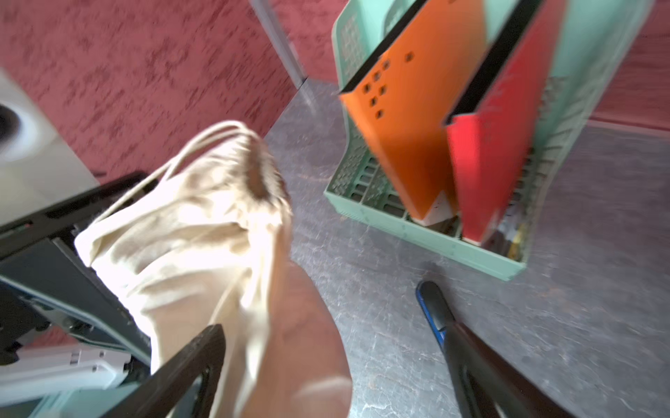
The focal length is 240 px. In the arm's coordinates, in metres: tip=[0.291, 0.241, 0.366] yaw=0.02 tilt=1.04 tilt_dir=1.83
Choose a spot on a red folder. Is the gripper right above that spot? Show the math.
Red folder: pixel (485, 173)
Spot straight below the gripper: (412, 348)
Offset right in the image ≈ 0.110 m
Offset up in the image ≈ 0.135 m
Image right, in the arm's axes = (cos(yaw), sin(yaw)) = (cos(0.02), sin(0.02)) = (1.000, 0.020)
Image up, in the arm's axes = (-sin(yaw), cos(yaw)) = (-0.020, 1.000)
Move = offset right * image right + offset up * image up = 0.110 * (1.000, 0.020) + 0.135 * (-0.020, 1.000) = (0.107, 0.137) m
New position = tip + move = (0.291, 0.241) + (0.107, 0.137) = (0.398, 0.378) m
Distance to move = sqrt(0.107^2 + 0.137^2) = 0.174 m
Lined up (within 0.02 m)? 0.174 >= 0.02, so no
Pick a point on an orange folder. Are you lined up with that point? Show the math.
Orange folder: pixel (410, 138)
Spot straight below the gripper: (412, 348)
Offset right in the image ≈ 0.050 m
Offset up in the image ≈ 0.201 m
Image right, in the arm's axes = (cos(yaw), sin(yaw)) = (cos(0.02), sin(0.02)) = (1.000, 0.020)
Image up, in the arm's axes = (-sin(yaw), cos(yaw)) = (-0.020, 1.000)
Move = offset right * image right + offset up * image up = 0.050 * (1.000, 0.020) + 0.201 * (-0.020, 1.000) = (0.046, 0.202) m
New position = tip + move = (0.291, 0.241) + (0.046, 0.202) = (0.337, 0.443) m
Distance to move = sqrt(0.046^2 + 0.202^2) = 0.207 m
Lined up (within 0.02 m)? 0.207 >= 0.02, so no
